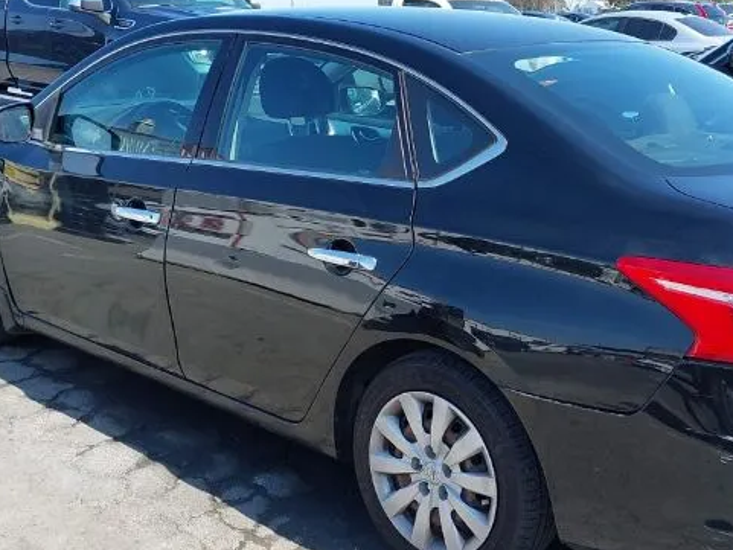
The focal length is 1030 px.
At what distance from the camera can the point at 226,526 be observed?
11.3 feet

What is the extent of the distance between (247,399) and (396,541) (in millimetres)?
763

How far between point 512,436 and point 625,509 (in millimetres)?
352

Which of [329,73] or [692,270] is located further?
[329,73]

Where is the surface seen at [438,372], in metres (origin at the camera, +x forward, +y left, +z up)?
(2.90, -0.20, -0.28)

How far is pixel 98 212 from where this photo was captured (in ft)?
13.2

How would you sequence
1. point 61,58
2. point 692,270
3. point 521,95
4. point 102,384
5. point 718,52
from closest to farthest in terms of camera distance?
point 692,270, point 521,95, point 102,384, point 718,52, point 61,58

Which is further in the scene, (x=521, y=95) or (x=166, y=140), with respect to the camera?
(x=166, y=140)

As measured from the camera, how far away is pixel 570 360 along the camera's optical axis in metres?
2.61

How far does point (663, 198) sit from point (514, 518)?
961 millimetres

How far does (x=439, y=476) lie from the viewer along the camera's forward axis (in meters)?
2.98

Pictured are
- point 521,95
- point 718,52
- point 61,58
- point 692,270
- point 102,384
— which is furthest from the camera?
point 61,58

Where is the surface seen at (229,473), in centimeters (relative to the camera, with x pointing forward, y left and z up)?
(383, 50, -73)

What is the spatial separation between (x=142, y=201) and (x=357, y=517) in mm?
1383

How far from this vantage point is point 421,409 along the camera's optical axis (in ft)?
9.81

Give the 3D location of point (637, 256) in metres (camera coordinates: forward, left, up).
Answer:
(2.53, -0.68, 0.05)

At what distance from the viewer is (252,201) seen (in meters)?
3.42

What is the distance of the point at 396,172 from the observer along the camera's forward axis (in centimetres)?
308

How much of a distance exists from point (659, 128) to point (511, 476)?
1137 mm

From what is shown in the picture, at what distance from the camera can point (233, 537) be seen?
338 cm

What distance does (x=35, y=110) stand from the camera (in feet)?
14.8

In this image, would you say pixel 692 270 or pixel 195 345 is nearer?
pixel 692 270

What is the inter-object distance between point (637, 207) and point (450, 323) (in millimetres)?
599
